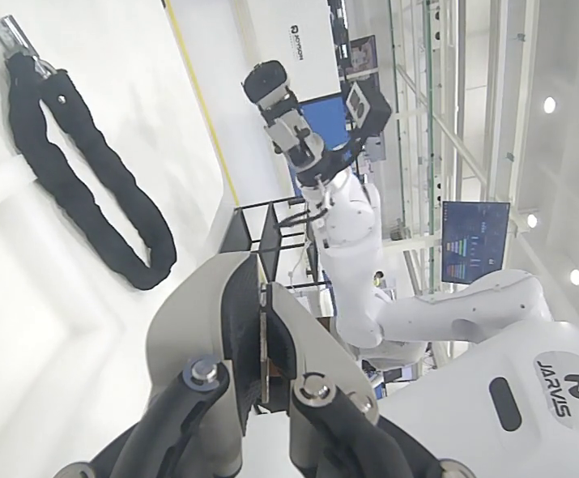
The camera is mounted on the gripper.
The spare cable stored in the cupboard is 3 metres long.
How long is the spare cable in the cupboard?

3 metres

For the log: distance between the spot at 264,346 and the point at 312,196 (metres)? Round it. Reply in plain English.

0.5 m or so.

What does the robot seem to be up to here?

It seems to be getting ready to handle something on the white table, though nothing has clearly been picked up yet.

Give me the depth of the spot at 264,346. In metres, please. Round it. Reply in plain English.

Maybe 0.1 m.

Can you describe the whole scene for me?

A gripper points over a white surface where a black fabric-covered loop with a metal end is lying. A white robot arm with a dark gripper reaches in from the side, and a white body marked JARVIS is at the lower right. Behind them is a bright indoor space with ceiling lights, metal framing and a screen showing colourful charts.

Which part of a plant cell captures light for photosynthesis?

The chloroplast

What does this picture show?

It shows a gripper's view of a white table with a black fabric-covered loop on it, beside a white robot arm in a bright, modern room.

